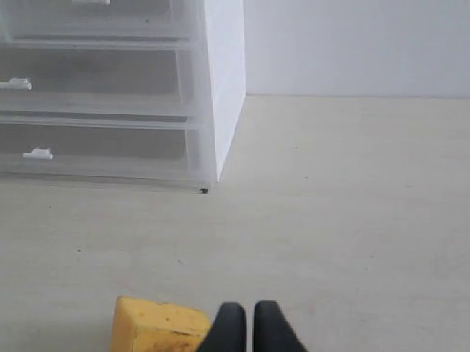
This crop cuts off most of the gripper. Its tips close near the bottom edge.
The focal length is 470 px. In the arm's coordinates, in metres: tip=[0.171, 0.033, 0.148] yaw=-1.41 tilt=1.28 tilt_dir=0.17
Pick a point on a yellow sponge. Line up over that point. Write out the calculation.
Yellow sponge: at (154, 338)
Where the gripper would land: below the image
Gap right in the image: about -0.061 m
Gap up in the image: about 0.104 m
Image right, in the arm's axes = (cos(yaw), sin(yaw)) = (cos(-1.41), sin(-1.41)) = (0.160, -0.987)
Image up, in the arm's axes = (-sin(yaw), cos(yaw)) = (0.987, 0.160)
Move = gap right * image right + gap up * image up = -0.061 * (0.160, -0.987) + 0.104 * (0.987, 0.160) = (0.093, 0.077) m
Target = tip + move = (0.171, 0.033) + (0.093, 0.077) = (0.264, 0.110) m
Distance to move = sqrt(0.093^2 + 0.077^2) = 0.121 m
Lined up before moving (within 0.02 m)? 0.121 >= 0.02, so no
